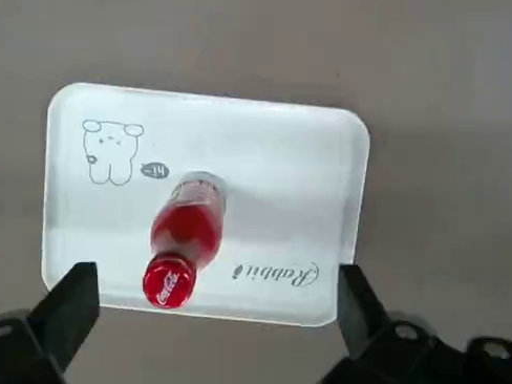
Q1. Compute the distance between the fingertips and the red cap at (169, 284). Answer in centimetres.
A1. 7.7 centimetres

